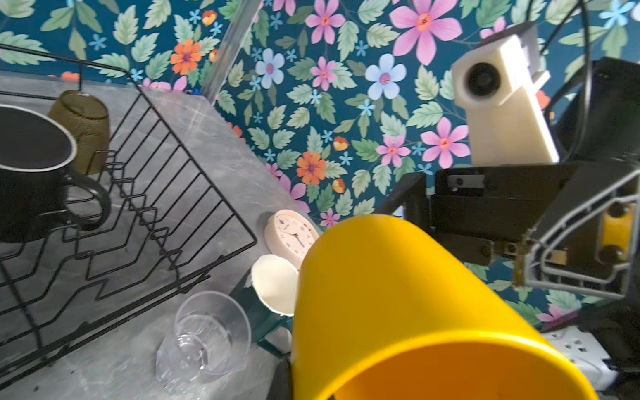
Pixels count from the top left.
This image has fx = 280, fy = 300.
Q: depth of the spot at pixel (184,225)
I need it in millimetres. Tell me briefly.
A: 447 mm or so.
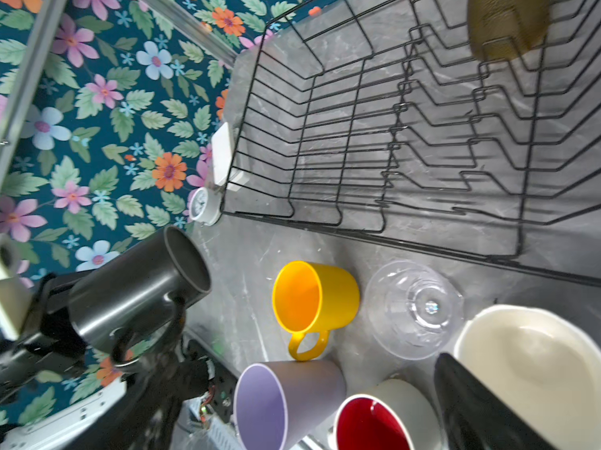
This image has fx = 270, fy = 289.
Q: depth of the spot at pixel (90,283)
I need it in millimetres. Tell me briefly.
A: 249 mm or so.
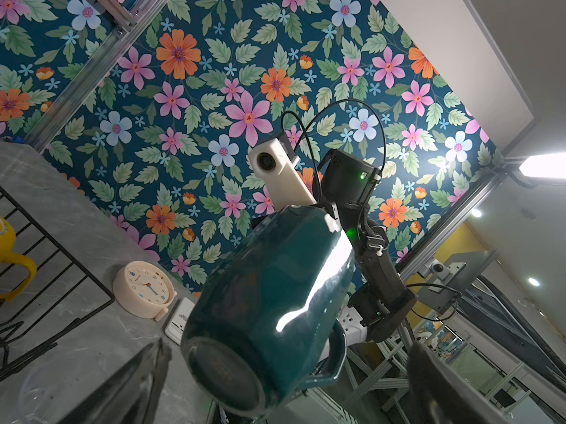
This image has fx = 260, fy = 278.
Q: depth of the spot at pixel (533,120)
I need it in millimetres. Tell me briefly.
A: 894 mm or so.
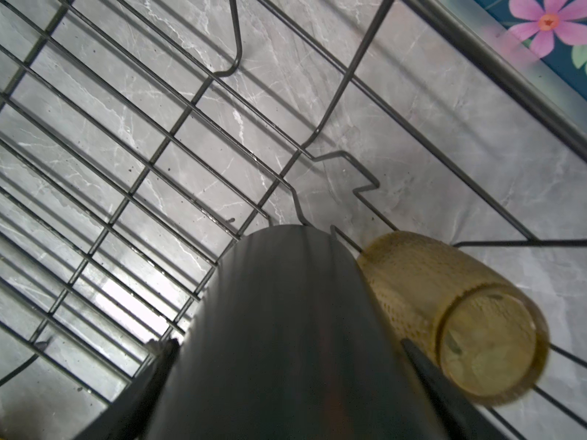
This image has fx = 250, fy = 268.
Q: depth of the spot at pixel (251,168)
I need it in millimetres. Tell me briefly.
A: 194 mm or so.
